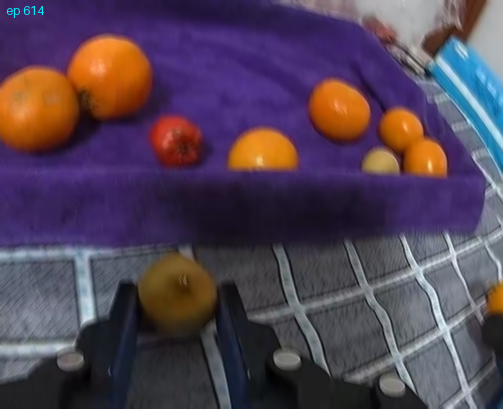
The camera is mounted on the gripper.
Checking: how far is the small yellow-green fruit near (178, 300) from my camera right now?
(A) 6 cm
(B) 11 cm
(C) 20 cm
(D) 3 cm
B
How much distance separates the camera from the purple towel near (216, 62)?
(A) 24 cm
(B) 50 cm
A
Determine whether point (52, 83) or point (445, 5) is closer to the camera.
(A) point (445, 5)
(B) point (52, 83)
B
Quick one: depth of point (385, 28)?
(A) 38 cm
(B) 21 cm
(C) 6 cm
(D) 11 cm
A
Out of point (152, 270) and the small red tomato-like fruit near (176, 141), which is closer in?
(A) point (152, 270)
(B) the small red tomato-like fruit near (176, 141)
A
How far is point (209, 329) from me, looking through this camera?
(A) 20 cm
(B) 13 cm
B
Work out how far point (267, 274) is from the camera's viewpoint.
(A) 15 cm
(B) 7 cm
A
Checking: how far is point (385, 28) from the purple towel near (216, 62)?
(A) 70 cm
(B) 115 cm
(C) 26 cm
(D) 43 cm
C
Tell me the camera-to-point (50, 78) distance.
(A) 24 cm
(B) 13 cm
B
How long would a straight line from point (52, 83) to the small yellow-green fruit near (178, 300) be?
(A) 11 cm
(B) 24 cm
A
